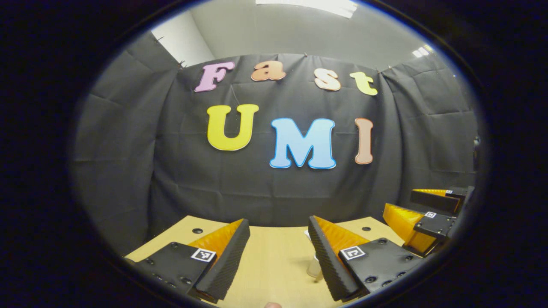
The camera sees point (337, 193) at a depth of 26 in.
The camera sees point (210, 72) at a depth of 25 in.
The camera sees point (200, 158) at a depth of 26 in.
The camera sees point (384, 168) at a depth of 24 in.
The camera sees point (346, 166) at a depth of 26 in.
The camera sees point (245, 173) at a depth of 26 in.
